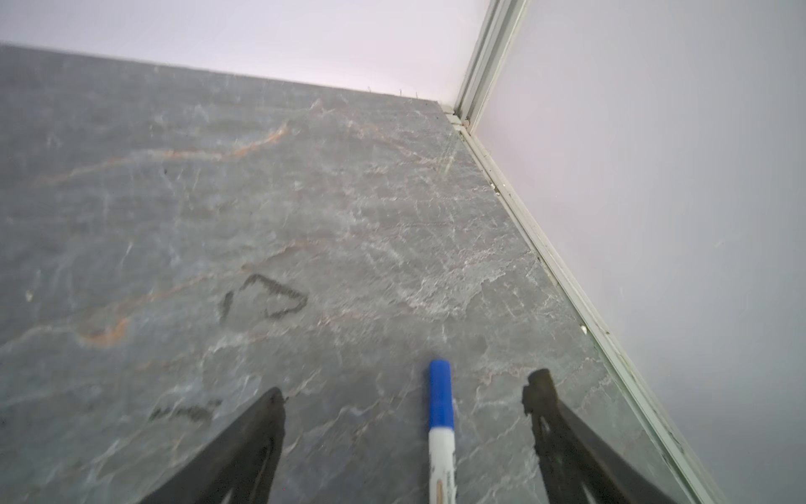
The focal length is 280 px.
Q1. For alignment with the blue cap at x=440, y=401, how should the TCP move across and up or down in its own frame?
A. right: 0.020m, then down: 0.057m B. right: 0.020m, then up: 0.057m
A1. A

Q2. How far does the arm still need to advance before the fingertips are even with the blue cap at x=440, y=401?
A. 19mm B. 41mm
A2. B

